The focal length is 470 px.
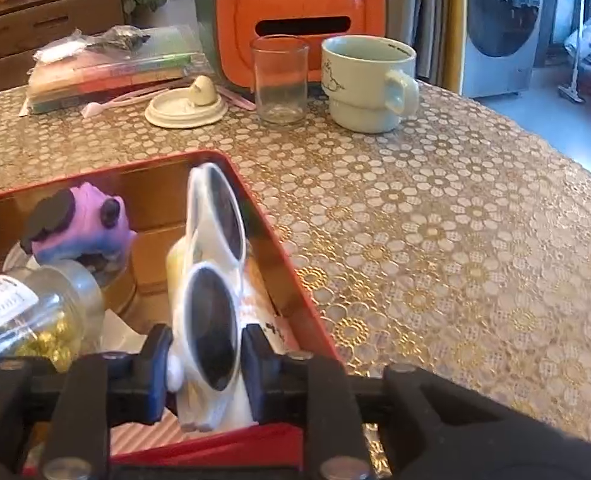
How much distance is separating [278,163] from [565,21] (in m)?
2.380

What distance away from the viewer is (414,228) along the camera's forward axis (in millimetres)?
324

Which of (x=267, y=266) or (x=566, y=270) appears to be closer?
(x=267, y=266)

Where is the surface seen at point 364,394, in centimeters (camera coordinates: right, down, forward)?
(1.4, 3.0, 9.0)

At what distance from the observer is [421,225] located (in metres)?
0.326

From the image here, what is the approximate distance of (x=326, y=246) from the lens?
12.13 inches

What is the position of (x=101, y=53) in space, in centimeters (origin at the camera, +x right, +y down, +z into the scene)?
(-21.2, -21.1, 46.6)

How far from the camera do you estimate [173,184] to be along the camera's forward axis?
0.281 metres

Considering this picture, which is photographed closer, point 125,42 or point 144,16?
point 125,42

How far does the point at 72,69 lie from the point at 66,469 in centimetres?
51.1

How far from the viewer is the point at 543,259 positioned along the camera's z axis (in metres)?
0.302

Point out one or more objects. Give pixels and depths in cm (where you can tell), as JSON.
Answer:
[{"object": "empty glass", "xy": [280, 79]}, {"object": "white lid", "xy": [185, 107], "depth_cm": 46.4}, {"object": "pale mug", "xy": [370, 85], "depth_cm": 39.0}]

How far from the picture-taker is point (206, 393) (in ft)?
0.392

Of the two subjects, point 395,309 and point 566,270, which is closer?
point 395,309

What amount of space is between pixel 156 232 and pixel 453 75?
4.440ft

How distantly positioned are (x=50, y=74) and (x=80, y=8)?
1.098 metres

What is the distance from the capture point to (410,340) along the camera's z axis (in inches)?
9.80

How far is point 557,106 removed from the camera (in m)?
1.974
